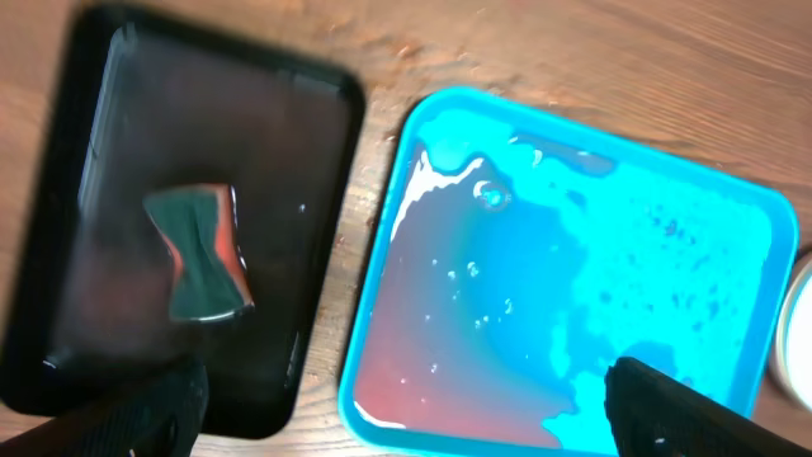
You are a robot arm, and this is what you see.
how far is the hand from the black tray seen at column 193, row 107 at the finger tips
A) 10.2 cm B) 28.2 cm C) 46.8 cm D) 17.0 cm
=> B
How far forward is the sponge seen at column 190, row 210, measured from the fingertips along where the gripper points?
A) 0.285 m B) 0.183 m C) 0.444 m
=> B
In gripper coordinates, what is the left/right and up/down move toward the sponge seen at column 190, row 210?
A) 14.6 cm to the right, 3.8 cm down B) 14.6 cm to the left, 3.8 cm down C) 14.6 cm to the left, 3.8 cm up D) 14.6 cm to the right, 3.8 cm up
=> B
